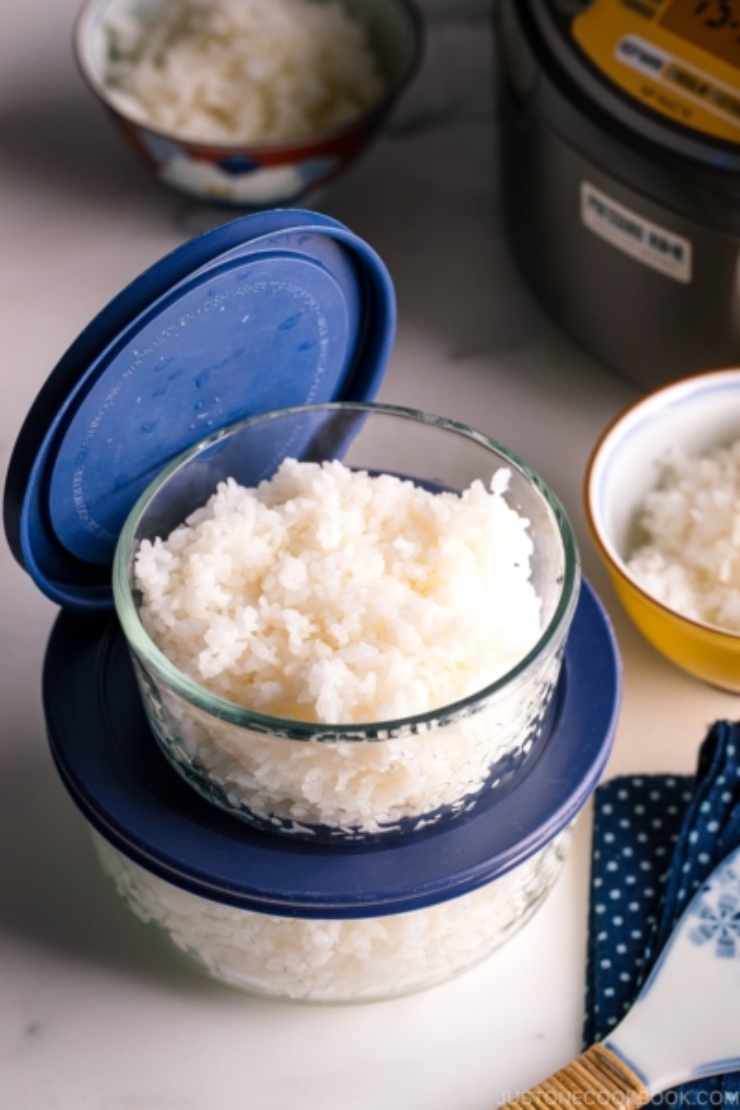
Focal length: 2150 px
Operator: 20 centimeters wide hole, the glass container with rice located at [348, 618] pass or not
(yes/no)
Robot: yes
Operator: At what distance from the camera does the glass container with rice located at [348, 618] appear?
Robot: 58.9 centimeters
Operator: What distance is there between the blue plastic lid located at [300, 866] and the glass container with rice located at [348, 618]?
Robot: 7.0 centimeters
